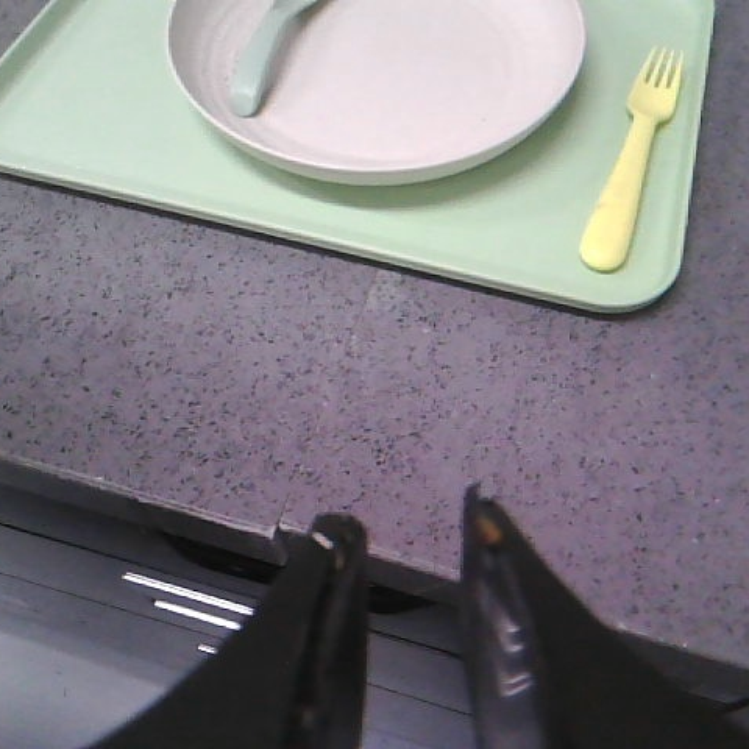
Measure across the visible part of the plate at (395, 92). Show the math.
Actual span: about 19.4 cm
Edge pixels: (186, 92), (567, 92)
Span in pixels = 567 - 186 = 381 px
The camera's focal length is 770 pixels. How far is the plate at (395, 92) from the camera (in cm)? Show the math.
Depth = focal length * actual span / span in pixels = 770 * 19.4 / 381 = 39.2 cm
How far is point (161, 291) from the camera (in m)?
0.361
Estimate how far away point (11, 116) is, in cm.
41.9
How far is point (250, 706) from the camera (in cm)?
6.9
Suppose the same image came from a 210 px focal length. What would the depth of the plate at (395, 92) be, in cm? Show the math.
Depth = focal length * actual span / span in pixels = 210 * 19.4 / 381 = 10.7 cm
